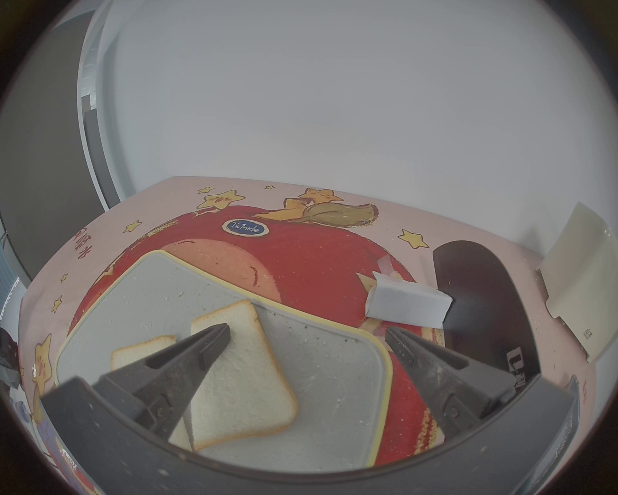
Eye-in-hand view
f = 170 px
For this image, is the surface at [432, 272] less than 9 centimetres away from the camera? -> No
Compare the depth of the surface at [349, 187] and the surface at [247, 392]. Which is farther? -> The surface at [349, 187]
the surface at [201, 161] vs the surface at [371, 392], which is further away -> The surface at [201, 161]
Give an estimate of the distance between the surface at [312, 288] and the surface at [167, 185]. -> 50.2 centimetres
what depth is the surface at [167, 185] at -> 36.5 centimetres
what depth is the surface at [312, 288] at -> 13.6 centimetres
What is the Euclidean distance between the surface at [432, 272] and the surface at [371, 392]? -> 13.7 centimetres
